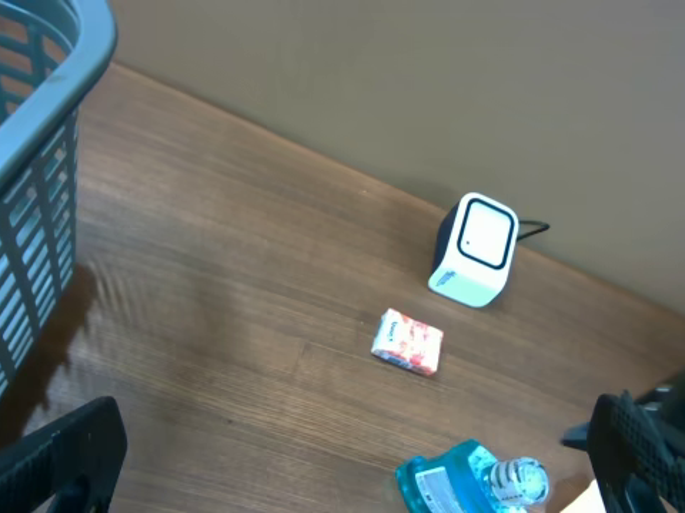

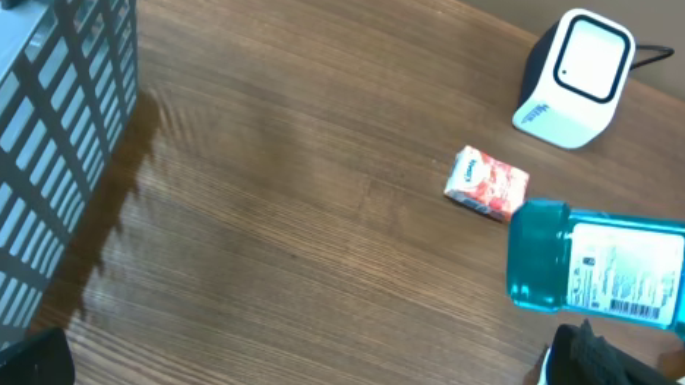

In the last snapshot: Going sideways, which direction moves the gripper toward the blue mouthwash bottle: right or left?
Right.
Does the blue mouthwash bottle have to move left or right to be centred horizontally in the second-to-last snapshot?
Left.
